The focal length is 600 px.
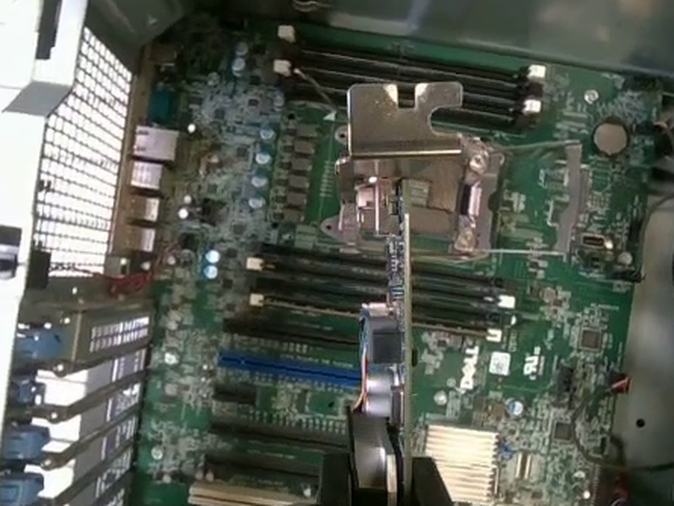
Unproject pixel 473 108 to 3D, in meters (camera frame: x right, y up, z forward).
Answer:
(0.081, 0.086, 0.360)

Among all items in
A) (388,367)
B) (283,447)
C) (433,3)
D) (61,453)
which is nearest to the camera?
(388,367)

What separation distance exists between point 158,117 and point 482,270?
0.211m

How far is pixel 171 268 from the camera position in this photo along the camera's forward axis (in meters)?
0.358

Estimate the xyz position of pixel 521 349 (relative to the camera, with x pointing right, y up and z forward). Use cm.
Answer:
(11.1, -5.8, 35.6)

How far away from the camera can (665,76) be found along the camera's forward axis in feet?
1.173

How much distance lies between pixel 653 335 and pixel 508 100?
0.170 m

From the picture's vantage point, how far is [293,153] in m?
0.360

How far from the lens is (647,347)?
14.39 inches

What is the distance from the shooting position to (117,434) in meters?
0.320

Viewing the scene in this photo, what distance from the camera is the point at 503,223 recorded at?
1.178ft

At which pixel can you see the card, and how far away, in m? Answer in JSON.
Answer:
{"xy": [391, 376], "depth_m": 0.143}

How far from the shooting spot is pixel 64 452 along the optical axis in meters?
0.254

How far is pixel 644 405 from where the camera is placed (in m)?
0.367

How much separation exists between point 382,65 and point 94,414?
251 mm

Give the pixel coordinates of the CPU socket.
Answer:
(418, 178)

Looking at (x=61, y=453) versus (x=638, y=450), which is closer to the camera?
(x=61, y=453)

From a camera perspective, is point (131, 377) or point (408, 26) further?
point (408, 26)

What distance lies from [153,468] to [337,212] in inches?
7.53
